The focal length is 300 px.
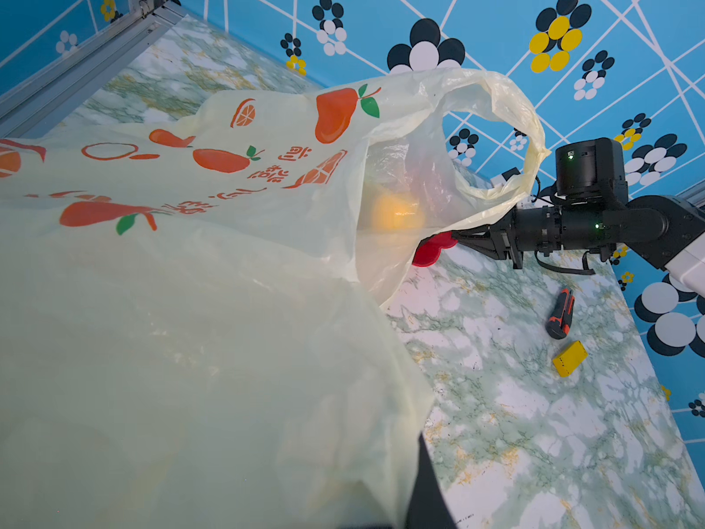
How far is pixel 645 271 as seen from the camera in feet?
2.304

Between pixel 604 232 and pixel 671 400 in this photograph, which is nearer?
pixel 604 232

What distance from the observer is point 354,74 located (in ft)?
1.867

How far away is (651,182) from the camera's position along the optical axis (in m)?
0.630

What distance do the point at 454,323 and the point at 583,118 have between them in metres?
0.511

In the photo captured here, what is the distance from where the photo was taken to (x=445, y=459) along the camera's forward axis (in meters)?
0.347

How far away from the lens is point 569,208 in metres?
0.339

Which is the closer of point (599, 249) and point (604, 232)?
point (604, 232)

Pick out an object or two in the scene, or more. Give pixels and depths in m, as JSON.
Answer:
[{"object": "orange-black cutter", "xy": [560, 314], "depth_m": 0.525}]

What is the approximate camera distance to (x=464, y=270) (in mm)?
496

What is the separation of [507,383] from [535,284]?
0.759ft

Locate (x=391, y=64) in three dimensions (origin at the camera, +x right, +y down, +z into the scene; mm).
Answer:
(77, -360, 543)

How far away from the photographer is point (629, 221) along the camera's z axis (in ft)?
0.892

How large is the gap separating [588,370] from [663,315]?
1.198ft

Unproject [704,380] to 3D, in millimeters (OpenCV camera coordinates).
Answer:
(766, 240, 553)

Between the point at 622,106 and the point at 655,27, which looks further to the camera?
the point at 622,106

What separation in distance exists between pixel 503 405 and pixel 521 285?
23.3cm

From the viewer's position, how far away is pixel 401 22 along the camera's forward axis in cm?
48.6
